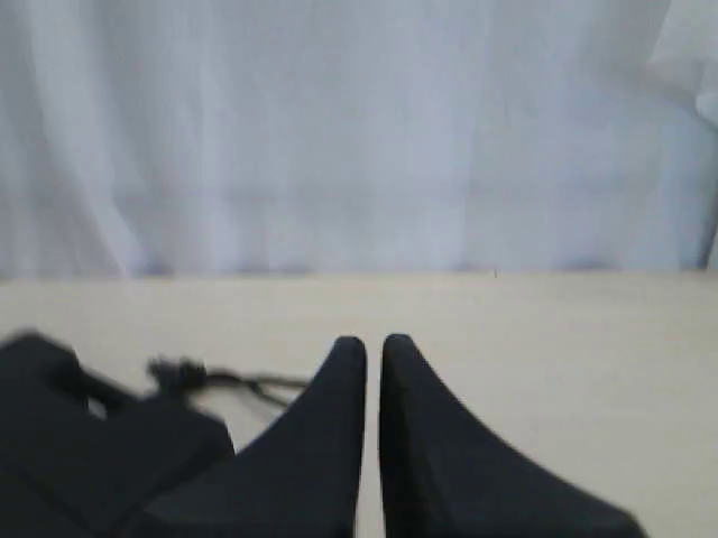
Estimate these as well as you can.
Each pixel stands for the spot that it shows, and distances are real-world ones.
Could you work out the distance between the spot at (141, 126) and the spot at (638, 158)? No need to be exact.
614 millimeters.

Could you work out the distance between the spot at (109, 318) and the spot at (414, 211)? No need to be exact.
385 millimeters.

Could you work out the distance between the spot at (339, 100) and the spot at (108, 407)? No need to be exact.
430 millimeters.

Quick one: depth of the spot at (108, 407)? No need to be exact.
377 millimeters.

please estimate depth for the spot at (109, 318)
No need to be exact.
591 millimeters.

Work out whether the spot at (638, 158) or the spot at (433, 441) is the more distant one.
The spot at (638, 158).

